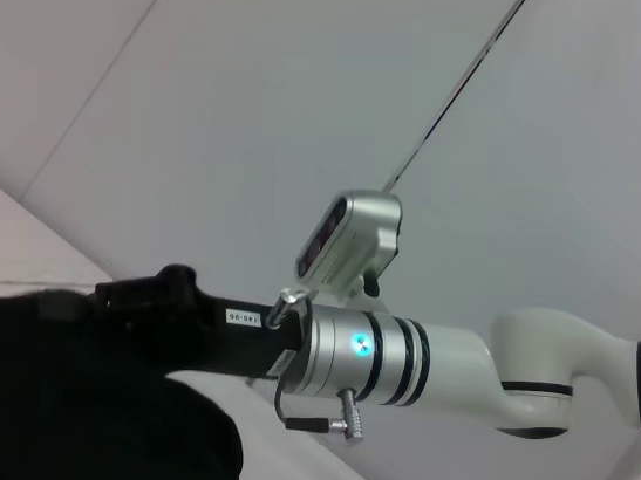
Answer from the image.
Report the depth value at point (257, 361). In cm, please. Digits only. 44.7
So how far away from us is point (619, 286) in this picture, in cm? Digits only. 79.4
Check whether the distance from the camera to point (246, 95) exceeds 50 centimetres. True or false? True.
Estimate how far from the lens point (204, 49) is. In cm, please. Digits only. 89.6
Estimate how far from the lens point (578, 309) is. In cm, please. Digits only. 80.1
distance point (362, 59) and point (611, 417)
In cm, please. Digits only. 49.6
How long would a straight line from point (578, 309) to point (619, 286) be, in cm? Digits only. 5.1
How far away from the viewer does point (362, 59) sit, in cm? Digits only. 86.1
